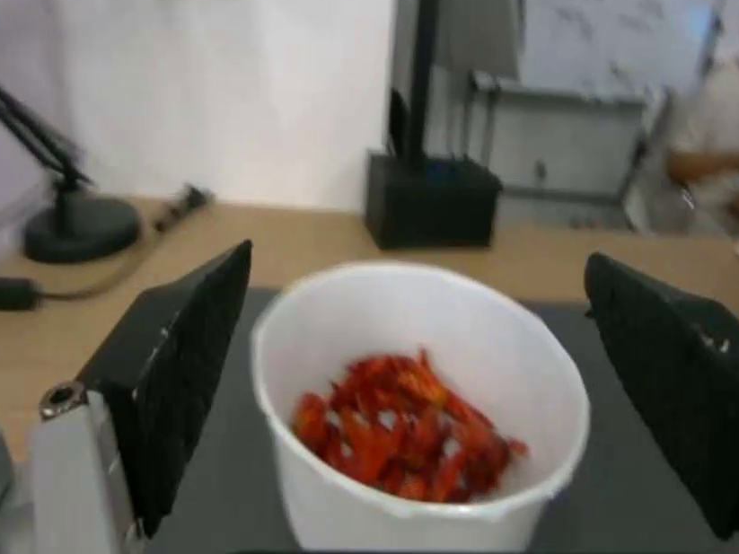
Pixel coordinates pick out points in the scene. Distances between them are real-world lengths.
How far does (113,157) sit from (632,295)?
83.3 centimetres

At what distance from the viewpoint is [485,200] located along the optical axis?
27.37 inches

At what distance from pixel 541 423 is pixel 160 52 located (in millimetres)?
704

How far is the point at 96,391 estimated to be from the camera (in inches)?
3.09

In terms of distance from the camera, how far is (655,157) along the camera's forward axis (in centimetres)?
205.3

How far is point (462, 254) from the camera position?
27.61 inches

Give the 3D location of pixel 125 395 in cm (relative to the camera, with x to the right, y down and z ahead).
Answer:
(-4.3, 1.5, 7.7)

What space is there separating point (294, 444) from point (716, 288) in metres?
0.802

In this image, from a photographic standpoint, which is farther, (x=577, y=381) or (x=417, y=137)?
(x=417, y=137)

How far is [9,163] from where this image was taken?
0.697 metres

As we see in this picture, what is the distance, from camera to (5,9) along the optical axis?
0.633 metres

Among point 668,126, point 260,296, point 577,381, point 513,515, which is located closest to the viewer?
point 513,515

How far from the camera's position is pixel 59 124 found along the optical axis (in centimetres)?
70.3

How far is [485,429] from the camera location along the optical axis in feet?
1.143

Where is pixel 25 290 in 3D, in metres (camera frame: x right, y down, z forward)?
(-0.372, 0.011, 0.479)

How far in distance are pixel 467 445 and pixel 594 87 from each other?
124.31 inches

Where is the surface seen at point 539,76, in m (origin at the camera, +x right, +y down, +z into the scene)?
(1.132, -1.003, 2.855)

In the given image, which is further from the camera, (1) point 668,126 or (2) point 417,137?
(1) point 668,126

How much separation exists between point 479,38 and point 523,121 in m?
1.451

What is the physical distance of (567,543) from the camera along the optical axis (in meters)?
0.323

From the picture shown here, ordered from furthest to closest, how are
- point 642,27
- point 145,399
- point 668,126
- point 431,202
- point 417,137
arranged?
point 642,27 → point 668,126 → point 417,137 → point 431,202 → point 145,399

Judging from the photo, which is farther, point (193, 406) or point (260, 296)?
point (260, 296)

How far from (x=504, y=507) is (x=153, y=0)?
745 millimetres
